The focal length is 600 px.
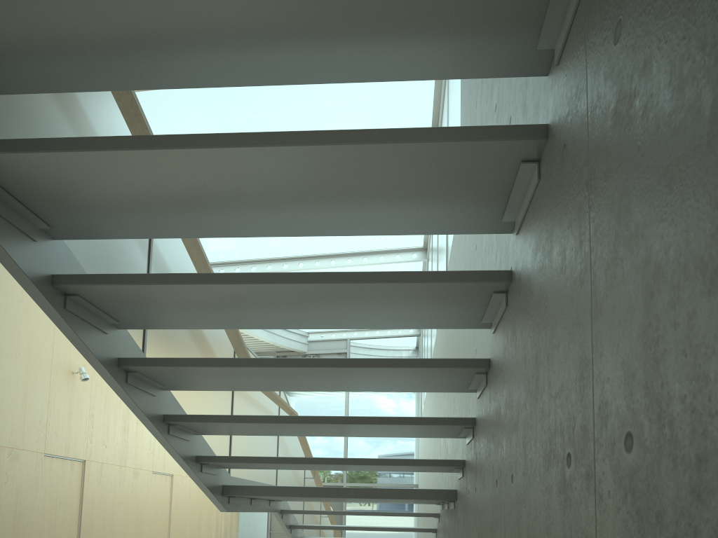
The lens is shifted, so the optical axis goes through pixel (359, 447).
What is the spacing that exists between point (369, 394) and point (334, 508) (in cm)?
319

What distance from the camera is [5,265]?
182 cm

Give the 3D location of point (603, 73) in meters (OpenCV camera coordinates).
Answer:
(0.41, -0.63, 1.01)

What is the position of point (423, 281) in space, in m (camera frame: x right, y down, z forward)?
(0.21, -0.52, 1.89)

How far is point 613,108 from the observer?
3.14 feet

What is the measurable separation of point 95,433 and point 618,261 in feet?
28.0

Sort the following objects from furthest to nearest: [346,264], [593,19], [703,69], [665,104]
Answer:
[346,264] → [593,19] → [665,104] → [703,69]

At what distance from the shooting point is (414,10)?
1240 millimetres

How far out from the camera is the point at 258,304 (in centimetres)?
213

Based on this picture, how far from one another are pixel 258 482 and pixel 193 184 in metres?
3.36

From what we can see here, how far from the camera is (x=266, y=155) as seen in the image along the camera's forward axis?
149 centimetres

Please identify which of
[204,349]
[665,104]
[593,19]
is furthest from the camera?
[204,349]

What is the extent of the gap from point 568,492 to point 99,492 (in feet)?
27.8

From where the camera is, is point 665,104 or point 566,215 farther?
point 566,215

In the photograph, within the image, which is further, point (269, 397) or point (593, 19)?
point (269, 397)

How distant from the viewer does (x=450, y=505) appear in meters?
4.20

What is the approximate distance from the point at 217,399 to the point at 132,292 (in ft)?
5.94

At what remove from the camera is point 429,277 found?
6.20 ft

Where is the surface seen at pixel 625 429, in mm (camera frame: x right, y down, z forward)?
(395, -27, 884)

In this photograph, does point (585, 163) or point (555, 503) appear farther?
point (555, 503)

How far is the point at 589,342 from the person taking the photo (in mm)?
1064

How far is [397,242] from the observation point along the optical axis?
10.6m

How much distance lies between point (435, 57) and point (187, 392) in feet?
7.58
